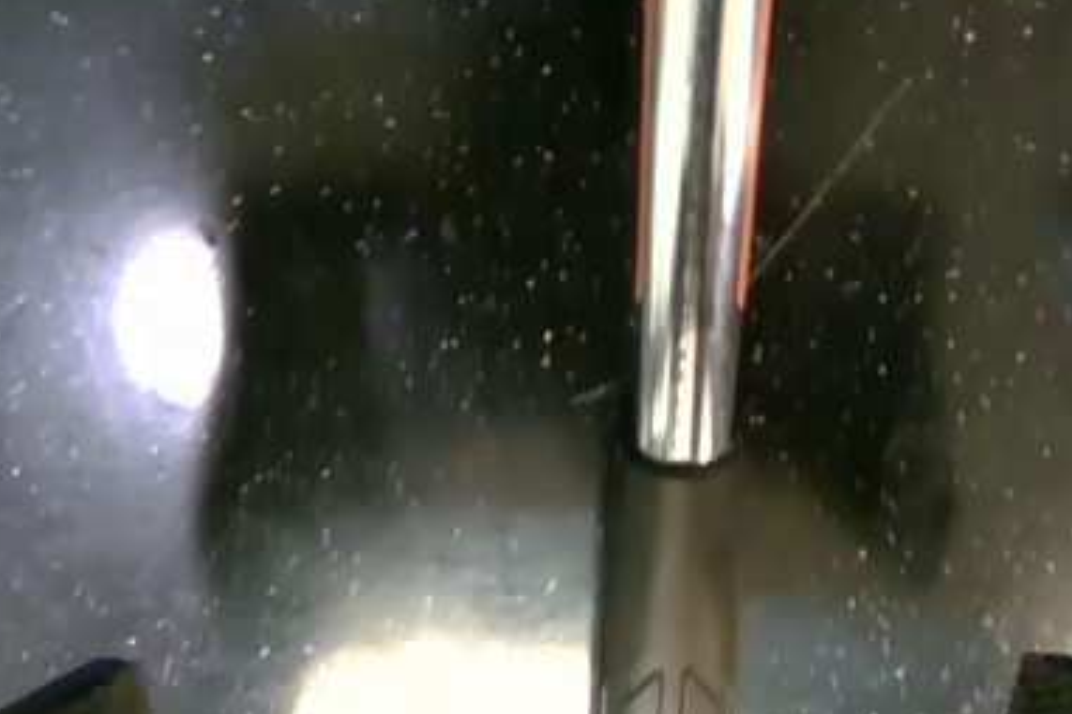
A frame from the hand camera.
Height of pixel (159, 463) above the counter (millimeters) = 0
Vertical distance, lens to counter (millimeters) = 95
